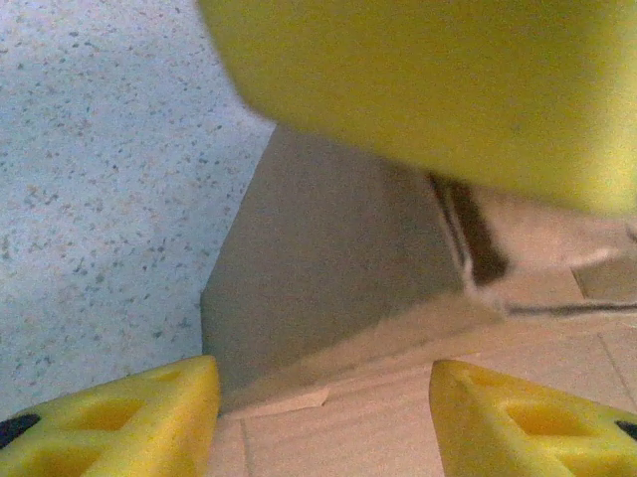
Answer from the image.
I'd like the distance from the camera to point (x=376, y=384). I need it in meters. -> Roughly 0.197 m from the viewpoint.
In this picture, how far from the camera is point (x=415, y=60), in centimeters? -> Maybe 3.0 cm.
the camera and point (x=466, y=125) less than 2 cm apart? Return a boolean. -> false
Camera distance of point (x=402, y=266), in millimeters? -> Somewhere near 52 mm.
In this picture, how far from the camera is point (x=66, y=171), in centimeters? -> I'd say 18.4 cm.
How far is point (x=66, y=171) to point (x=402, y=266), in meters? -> Close to 0.190 m.
